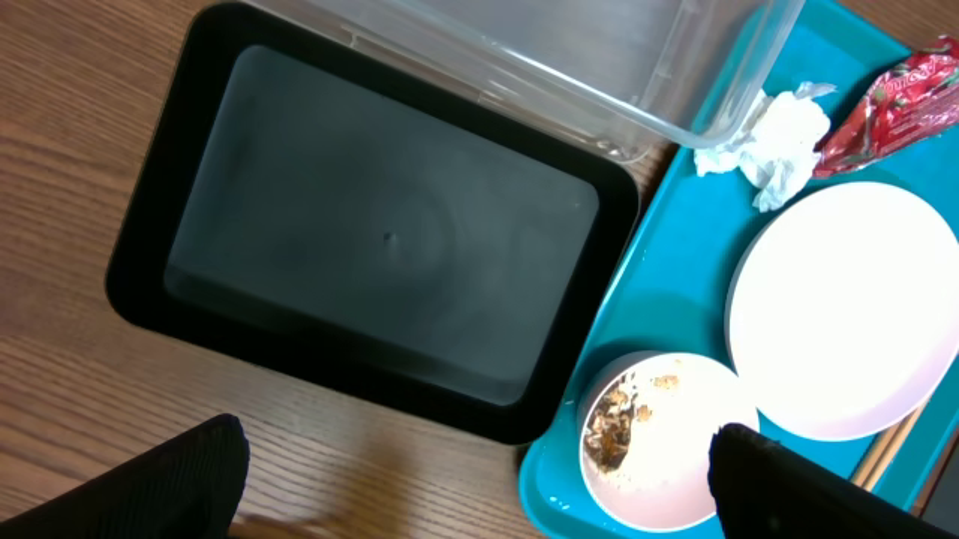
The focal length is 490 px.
wrist cam: the tissue at 770,148 above or below the jaws' center line, how far
(in cm) Reply in plain English.
Moving 0.6 cm up aligns it.
how far the round white plate at 844,306 from gripper fingers
(in cm) Reply in plain English.
About 37.6 cm from the round white plate at 844,306.
How far ahead along the tool axis is the tissue at 770,148 from the TCP in cm? Reply in plain English.
About 24.5 cm.
Tell me whether the tissue at 770,148 is left or right of the end effector. Reply in plain English.
Pretty sure it's right.
